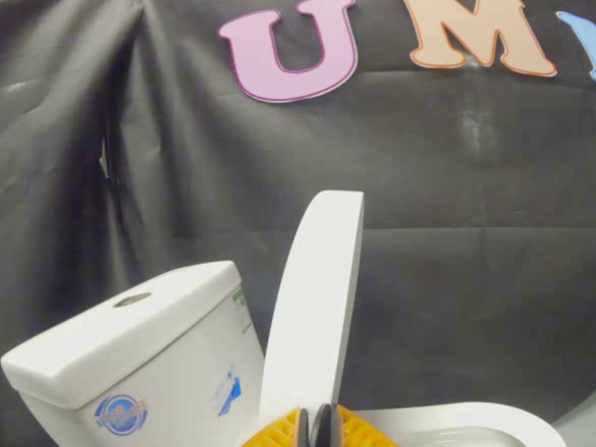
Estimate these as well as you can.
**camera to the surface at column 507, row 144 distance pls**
Roughly 22.4 inches from the viewpoint.

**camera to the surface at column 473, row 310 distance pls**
Roughly 24.0 inches from the viewpoint.

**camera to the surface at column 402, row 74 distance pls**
Roughly 24.1 inches from the viewpoint.

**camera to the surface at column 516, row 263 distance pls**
Roughly 22.7 inches from the viewpoint.

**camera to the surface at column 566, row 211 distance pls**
Roughly 21.1 inches from the viewpoint.

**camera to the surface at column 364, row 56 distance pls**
Roughly 24.5 inches from the viewpoint.

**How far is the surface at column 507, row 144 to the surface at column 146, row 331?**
About 27.7 inches.

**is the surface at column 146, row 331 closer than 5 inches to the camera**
Nope.

